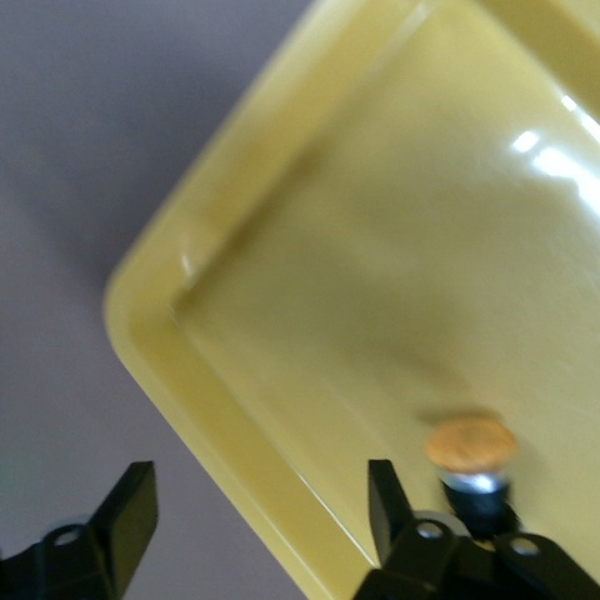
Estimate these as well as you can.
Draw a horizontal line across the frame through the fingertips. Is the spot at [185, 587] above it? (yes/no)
no

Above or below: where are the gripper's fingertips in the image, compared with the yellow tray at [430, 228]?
below

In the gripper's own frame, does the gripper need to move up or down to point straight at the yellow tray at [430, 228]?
up

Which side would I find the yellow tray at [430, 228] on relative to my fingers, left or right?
right

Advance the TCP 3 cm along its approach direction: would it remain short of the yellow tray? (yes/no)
yes

